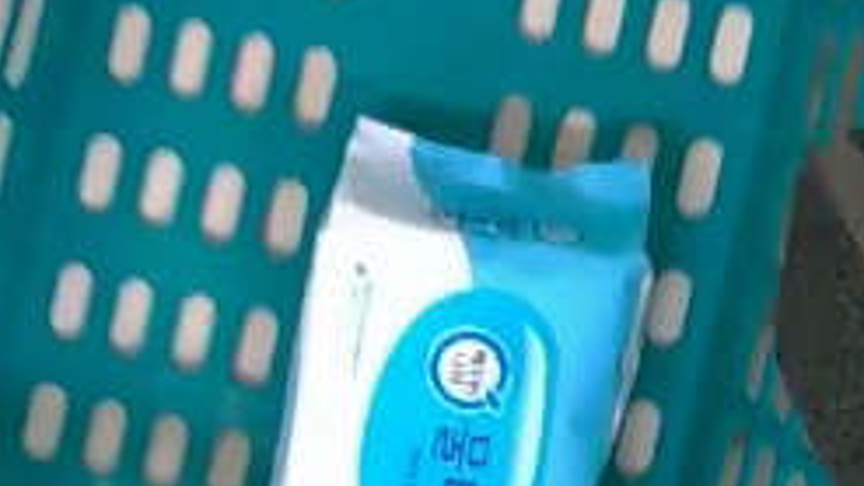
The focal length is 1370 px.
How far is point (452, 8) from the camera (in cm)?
37.9
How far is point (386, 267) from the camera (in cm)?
33.5
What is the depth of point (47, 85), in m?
0.370
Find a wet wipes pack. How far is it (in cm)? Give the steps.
Position in the image: (477, 284)
Endpoints: (289, 410), (603, 463)
Apparent span = √((603 − 289)² + (463 − 410)²) = 318 px
Physical span ≈ 7.7 cm
Distance = focal length × physical span ÷ apparent span = 1370 × 7.7 ÷ 318 = 33.2 cm
